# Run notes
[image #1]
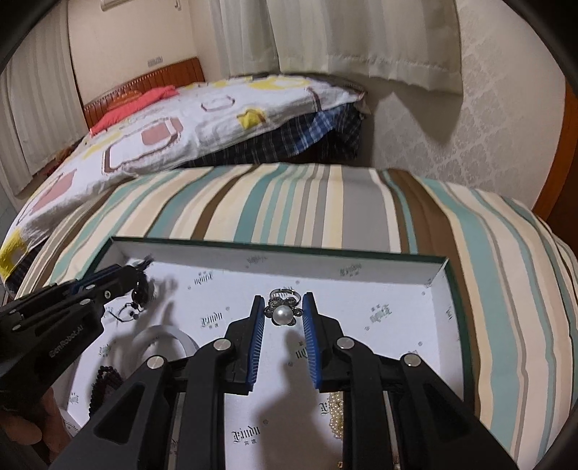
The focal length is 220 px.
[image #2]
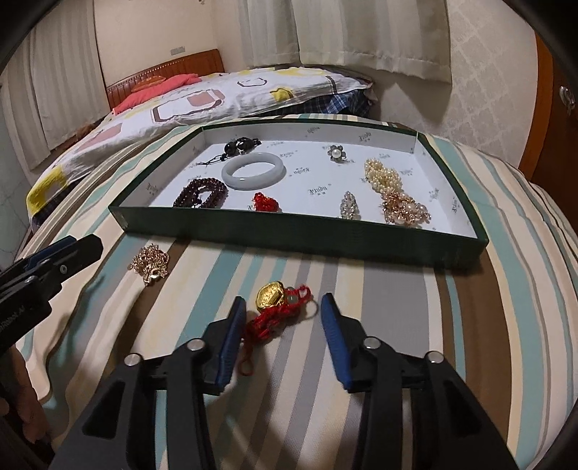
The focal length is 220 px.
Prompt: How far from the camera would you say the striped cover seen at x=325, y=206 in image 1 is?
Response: 0.221 m.

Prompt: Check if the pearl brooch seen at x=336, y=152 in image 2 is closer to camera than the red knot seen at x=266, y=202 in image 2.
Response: No

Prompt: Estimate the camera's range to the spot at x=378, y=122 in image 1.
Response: About 0.698 m.

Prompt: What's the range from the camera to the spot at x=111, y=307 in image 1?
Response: Around 0.172 m.

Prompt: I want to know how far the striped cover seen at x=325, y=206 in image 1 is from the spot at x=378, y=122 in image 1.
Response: Close to 0.723 m.

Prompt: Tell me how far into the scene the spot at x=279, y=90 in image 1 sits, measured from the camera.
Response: That's 0.627 m.

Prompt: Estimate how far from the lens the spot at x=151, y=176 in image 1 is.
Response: About 0.398 m from the camera.

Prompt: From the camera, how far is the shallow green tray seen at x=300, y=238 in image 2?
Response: 0.144 m.

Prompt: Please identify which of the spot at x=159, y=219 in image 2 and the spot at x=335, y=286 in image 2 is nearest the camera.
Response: The spot at x=335, y=286 in image 2, I think.

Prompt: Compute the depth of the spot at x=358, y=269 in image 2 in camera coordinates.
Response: Around 0.142 m.

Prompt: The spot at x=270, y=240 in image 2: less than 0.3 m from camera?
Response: Yes

